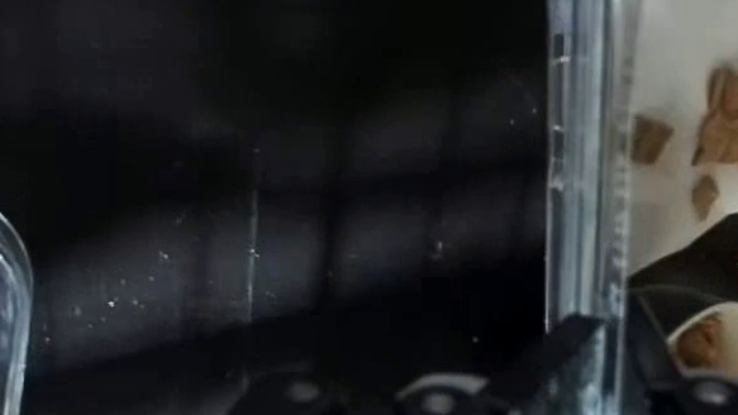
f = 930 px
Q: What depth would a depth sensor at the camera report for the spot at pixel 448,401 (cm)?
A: Around 12.1 cm.
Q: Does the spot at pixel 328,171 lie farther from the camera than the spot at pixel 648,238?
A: No.
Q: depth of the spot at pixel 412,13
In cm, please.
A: Around 32.8 cm.
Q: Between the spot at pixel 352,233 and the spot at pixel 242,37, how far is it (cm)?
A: Around 9.1 cm.
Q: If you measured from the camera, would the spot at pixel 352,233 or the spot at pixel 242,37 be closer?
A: The spot at pixel 242,37.
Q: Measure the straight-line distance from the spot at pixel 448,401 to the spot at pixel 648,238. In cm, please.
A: Around 35.6 cm.
